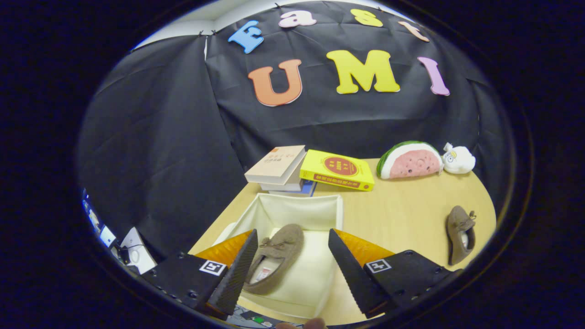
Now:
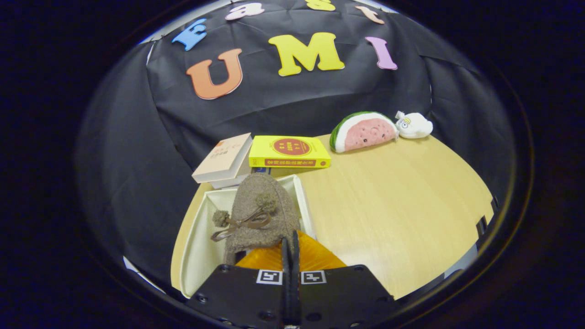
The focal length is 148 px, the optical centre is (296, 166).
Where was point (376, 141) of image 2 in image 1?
[420, 173]
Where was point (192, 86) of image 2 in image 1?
[253, 90]
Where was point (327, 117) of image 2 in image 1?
[378, 140]
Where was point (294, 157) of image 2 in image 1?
[340, 177]
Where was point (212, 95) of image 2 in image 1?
[272, 103]
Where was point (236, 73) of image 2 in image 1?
[296, 84]
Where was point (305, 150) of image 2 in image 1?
[352, 172]
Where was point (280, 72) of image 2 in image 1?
[338, 89]
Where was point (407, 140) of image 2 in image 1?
[449, 175]
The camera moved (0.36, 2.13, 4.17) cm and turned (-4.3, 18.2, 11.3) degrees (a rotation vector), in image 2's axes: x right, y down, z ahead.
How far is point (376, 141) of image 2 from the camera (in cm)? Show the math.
Match in image 1: (420, 173)
Lens distortion: too large to triangulate
Depth: about 52.1 cm
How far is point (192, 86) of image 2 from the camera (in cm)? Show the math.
Match in image 1: (253, 90)
Lens distortion: too large to triangulate
Depth: about 53.9 cm
